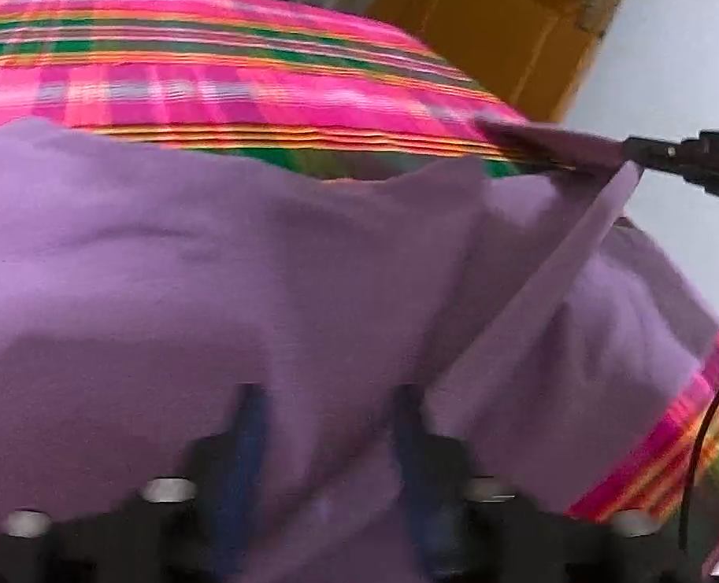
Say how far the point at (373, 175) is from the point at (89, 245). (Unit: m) 0.18 metres
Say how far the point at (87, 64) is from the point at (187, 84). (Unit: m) 0.08 metres
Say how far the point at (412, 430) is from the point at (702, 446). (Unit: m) 0.23 metres
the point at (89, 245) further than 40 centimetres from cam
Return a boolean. False
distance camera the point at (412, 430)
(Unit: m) 0.11 metres
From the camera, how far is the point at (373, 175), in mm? 302 millimetres
